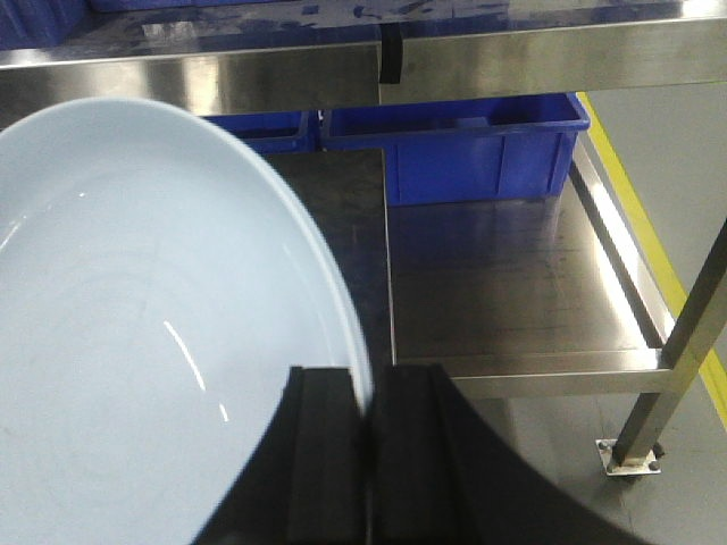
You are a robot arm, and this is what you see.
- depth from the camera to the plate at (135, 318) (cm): 20
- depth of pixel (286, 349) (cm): 15
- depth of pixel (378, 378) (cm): 11
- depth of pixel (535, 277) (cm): 98
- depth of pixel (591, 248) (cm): 102
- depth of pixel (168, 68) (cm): 49
